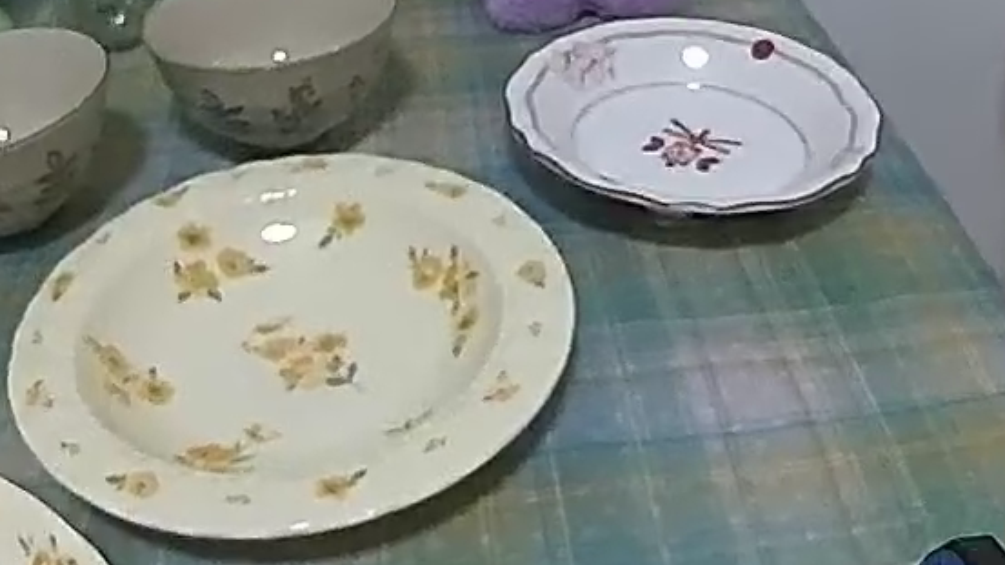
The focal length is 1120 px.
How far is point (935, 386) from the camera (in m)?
0.393
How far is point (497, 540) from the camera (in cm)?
35.2
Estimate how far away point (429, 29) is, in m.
0.650
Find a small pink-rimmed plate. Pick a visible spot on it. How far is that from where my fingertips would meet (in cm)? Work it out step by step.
Where the fingertips would meet: pixel (455, 535), depth ≈ 12.9 cm
Small pink-rimmed plate: pixel (682, 117), depth ≈ 54.7 cm
Ahead = object depth - fingertip depth = 54.7 - 12.9 = 41.8 cm
Right of the fingertips ≈ 11.6 cm
Down from the fingertips ≈ -9.1 cm
Straight-line distance = √(ahead² + right² + down²) = √(41.8² + 11.6² + (-9.1)²) = 44.3 cm
